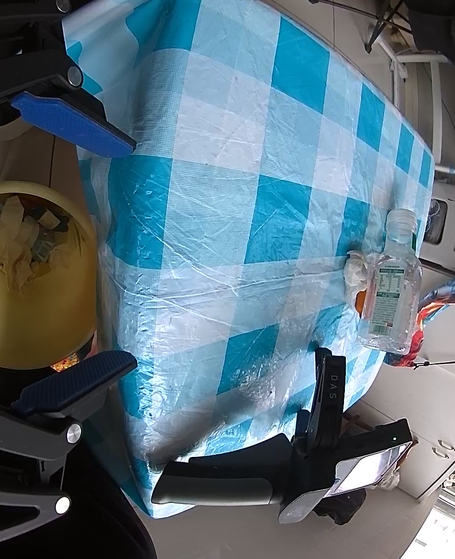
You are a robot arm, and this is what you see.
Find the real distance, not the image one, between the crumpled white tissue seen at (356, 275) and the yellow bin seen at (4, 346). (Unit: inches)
16.3 inches
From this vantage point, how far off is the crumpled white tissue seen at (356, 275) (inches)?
10.0 inches
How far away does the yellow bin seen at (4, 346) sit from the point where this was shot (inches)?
10.7 inches
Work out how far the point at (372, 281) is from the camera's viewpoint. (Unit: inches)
10.9 inches
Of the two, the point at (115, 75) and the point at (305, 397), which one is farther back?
The point at (305, 397)
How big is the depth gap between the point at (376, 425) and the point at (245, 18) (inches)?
45.7 inches
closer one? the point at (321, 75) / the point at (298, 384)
The point at (321, 75)
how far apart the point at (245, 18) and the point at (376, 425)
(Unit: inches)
67.7 inches
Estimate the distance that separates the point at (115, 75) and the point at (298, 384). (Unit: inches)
13.1 inches
